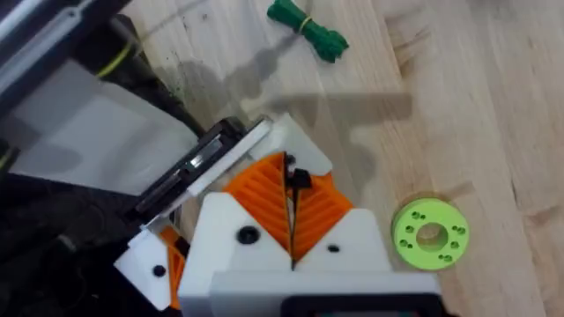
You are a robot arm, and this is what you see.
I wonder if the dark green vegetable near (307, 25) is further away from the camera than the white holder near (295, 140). Yep
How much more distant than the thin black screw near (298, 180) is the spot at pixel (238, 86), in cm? 21.6
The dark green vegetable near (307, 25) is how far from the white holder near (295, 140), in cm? 18.6
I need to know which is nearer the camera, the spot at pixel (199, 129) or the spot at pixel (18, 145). spot at pixel (18, 145)
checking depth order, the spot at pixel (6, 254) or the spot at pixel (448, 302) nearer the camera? spot at pixel (448, 302)
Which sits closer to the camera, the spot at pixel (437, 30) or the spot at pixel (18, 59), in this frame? spot at pixel (18, 59)
